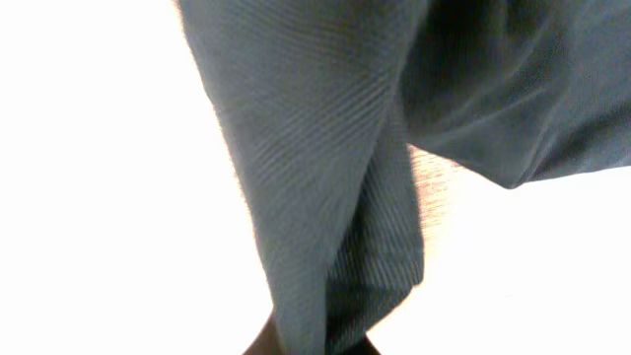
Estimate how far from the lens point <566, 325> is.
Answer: 20.5 cm
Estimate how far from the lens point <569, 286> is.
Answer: 19.4 cm
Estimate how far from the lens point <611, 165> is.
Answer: 16.2 cm
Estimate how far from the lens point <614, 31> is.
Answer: 14.0 cm
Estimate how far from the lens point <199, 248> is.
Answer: 16.0 cm
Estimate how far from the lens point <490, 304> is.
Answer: 19.2 cm
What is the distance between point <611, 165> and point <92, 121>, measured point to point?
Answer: 24.9 cm
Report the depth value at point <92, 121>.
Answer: 13.5 cm
